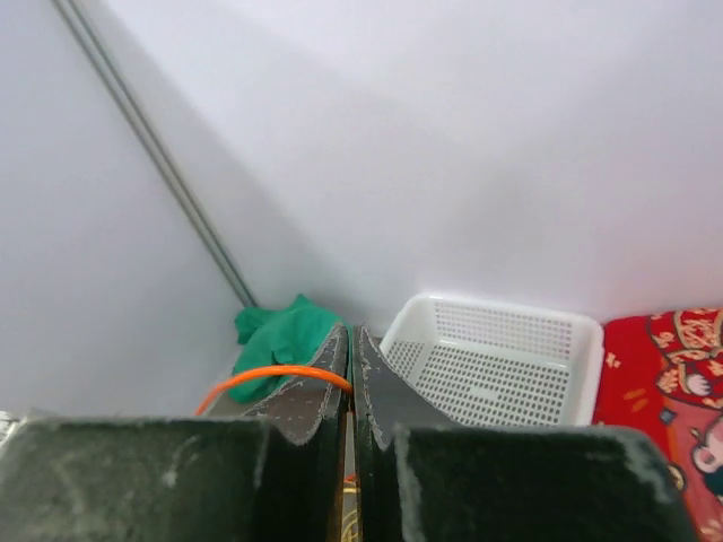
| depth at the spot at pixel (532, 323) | 0.783 m. |
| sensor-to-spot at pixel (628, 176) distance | 0.575 m. |
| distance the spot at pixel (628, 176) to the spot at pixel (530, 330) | 0.319 m. |
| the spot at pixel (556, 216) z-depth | 0.654 m. |
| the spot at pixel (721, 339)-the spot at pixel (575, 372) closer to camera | The spot at pixel (721, 339). |
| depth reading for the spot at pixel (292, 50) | 0.645 m. |
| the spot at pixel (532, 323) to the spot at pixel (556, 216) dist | 0.217 m. |
